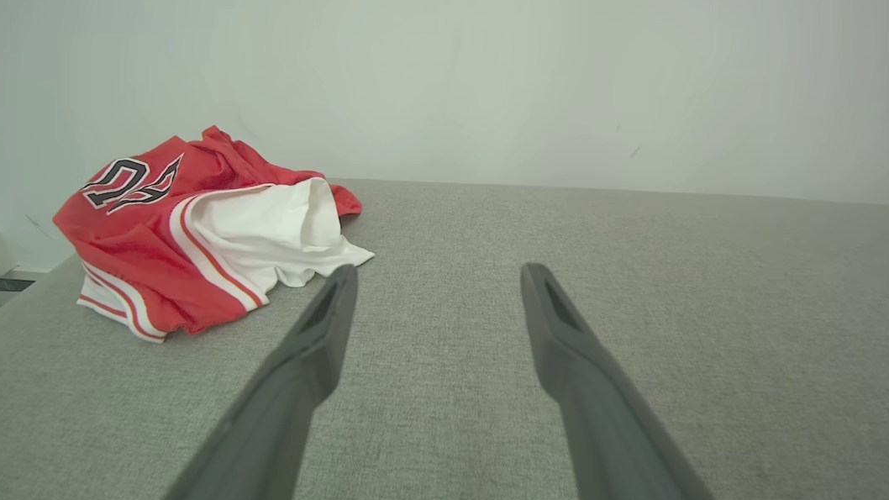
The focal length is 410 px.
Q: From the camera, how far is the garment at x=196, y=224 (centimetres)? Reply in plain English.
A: In camera coordinates, the garment at x=196, y=224 has a depth of 26.0 cm.
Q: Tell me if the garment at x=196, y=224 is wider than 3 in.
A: Yep.
